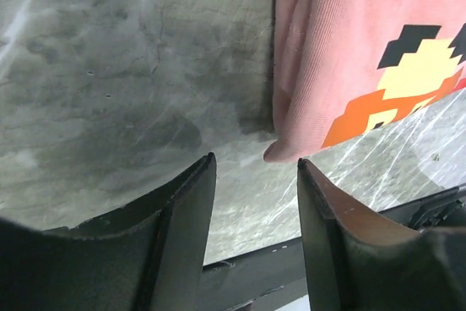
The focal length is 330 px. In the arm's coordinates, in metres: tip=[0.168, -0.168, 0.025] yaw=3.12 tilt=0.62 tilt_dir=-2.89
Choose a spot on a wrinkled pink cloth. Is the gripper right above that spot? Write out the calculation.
Wrinkled pink cloth: pixel (400, 13)
Where the gripper would land: (234, 138)
Gap right in the image ≈ 0.060 m
Gap up in the image ≈ 0.061 m
Image right, in the arm's axes = (cos(yaw), sin(yaw)) = (cos(3.12), sin(3.12)) = (-1.000, 0.022)
Image up, in the arm's axes = (-sin(yaw), cos(yaw)) = (-0.022, -1.000)
Move = gap right · image right + gap up · image up = 0.060 · (-1.000, 0.022) + 0.061 · (-0.022, -1.000) = (-0.061, -0.060) m
New position = tip + move = (0.168, -0.168) + (-0.061, -0.060) = (0.107, -0.228) m
Length of the move = √((-0.061)² + (-0.060)²) = 0.086 m
Lined up (within 0.02 m)? 0.086 ≥ 0.02, so no
